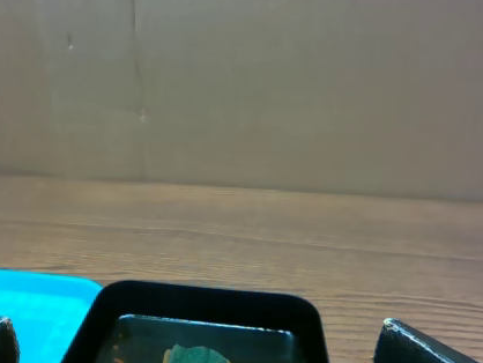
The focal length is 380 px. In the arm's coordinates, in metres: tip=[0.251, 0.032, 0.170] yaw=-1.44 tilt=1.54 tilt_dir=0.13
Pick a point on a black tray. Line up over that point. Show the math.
Black tray: pixel (260, 327)
Going straight down, the gripper lands: below the picture
Gap right in the picture ≈ 0.060 m
Gap up in the picture ≈ 0.181 m
Picture right, in the arm's axes = (cos(yaw), sin(yaw)) = (cos(-1.44), sin(-1.44)) = (0.130, -0.991)
Picture up, in the arm's axes = (-sin(yaw), cos(yaw)) = (0.991, 0.130)
Move = gap right × picture right + gap up × picture up = 0.060 × (0.130, -0.991) + 0.181 × (0.991, 0.130) = (0.187, -0.036) m
New position = tip + move = (0.251, 0.032) + (0.187, -0.036) = (0.438, -0.004) m
Length of the move = √(0.187² + (-0.036)²) = 0.190 m
Lined up already (within 0.02 m)? 0.190 ≥ 0.02, so no
